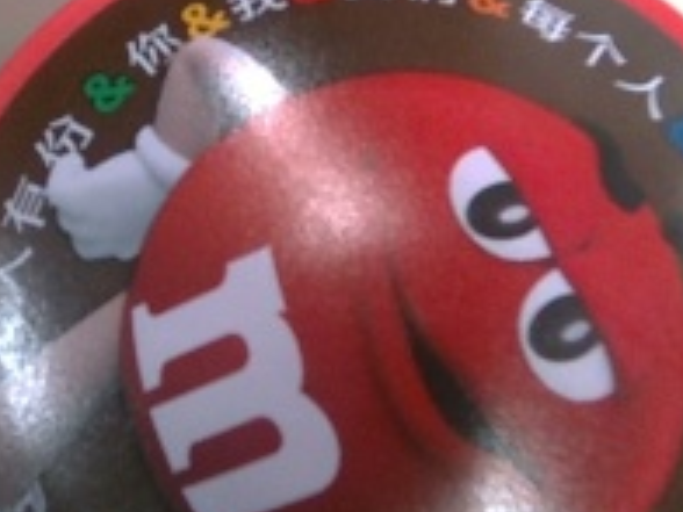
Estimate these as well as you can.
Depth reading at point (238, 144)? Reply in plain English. The camera is 4.7cm from point (238, 144).
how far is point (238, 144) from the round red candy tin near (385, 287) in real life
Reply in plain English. Roughly 1.3cm.
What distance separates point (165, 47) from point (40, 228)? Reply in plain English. roughly 1.4cm
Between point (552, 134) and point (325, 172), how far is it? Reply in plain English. ~1.5cm
